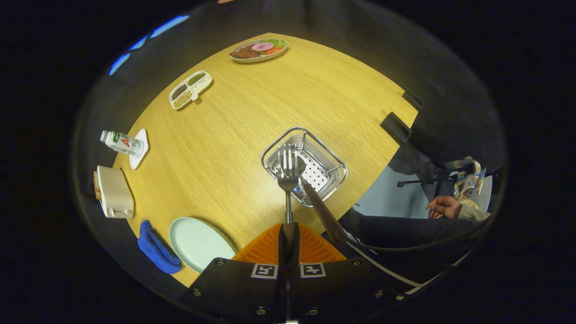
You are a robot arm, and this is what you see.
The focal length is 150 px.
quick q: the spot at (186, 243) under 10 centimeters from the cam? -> No.
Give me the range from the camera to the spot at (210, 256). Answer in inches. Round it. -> Depth: 9 inches.
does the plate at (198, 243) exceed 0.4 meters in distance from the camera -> No.
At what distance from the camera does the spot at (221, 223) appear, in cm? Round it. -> About 25 centimeters.
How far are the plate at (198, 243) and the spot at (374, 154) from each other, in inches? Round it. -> It's about 18 inches.
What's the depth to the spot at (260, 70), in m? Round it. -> Depth: 0.35 meters.
